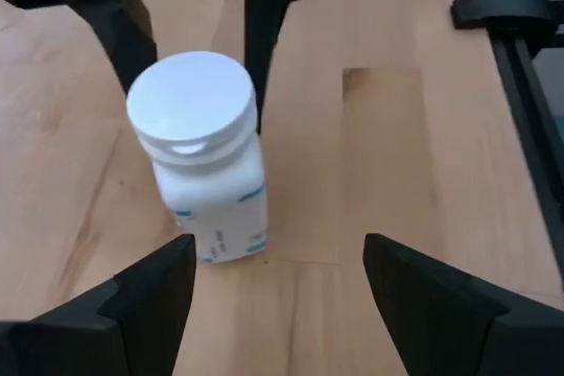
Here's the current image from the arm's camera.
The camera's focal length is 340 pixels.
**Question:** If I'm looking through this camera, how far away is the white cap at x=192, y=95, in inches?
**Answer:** Around 3.9 inches.

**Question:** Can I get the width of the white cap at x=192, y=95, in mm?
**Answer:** About 36 millimetres.

